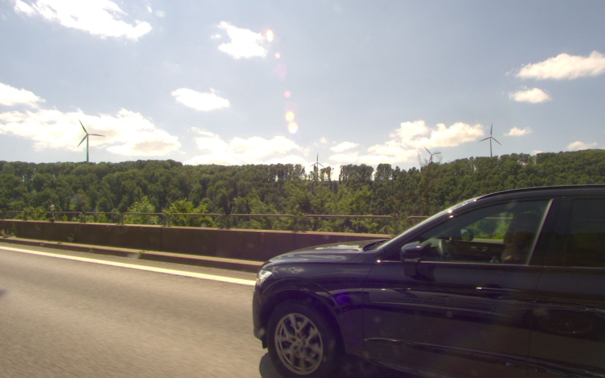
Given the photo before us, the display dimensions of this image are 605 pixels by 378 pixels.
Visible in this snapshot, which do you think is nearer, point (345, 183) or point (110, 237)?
point (110, 237)

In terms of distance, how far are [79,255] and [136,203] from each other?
40.6 ft

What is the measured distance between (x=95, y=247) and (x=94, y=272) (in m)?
3.85

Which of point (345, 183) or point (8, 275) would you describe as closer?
point (8, 275)

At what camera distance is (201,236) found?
10.2 m

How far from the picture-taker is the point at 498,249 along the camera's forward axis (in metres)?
3.63

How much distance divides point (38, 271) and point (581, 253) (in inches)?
413

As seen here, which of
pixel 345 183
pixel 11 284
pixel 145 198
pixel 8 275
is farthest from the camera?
pixel 145 198

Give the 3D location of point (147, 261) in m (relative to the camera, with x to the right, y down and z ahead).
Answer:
(-4.32, 1.95, 10.14)

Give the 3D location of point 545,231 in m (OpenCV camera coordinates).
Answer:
(2.25, 0.38, 3.26)

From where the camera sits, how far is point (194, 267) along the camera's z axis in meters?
9.10

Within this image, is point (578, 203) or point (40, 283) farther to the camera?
point (40, 283)

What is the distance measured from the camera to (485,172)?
11.4 metres

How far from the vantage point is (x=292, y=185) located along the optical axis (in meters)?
13.0

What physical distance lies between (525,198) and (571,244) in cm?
45

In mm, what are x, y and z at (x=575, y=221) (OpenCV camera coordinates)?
(1843, 208, 2368)

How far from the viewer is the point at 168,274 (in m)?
8.27

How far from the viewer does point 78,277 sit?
7955 millimetres

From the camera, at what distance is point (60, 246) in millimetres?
13313

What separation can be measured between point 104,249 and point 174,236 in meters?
2.72

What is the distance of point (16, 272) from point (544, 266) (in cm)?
1062

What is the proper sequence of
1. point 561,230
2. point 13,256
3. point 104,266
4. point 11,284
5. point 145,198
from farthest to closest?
1. point 145,198
2. point 13,256
3. point 104,266
4. point 11,284
5. point 561,230

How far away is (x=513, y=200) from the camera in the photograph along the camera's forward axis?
2.78m
